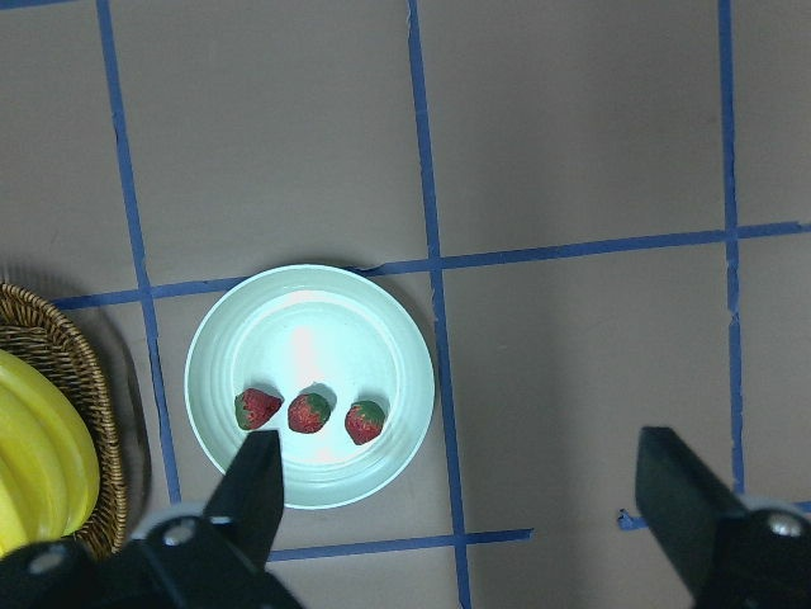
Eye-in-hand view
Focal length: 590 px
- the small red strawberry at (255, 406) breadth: 0.03 m
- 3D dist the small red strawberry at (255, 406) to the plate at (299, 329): 0.07 m
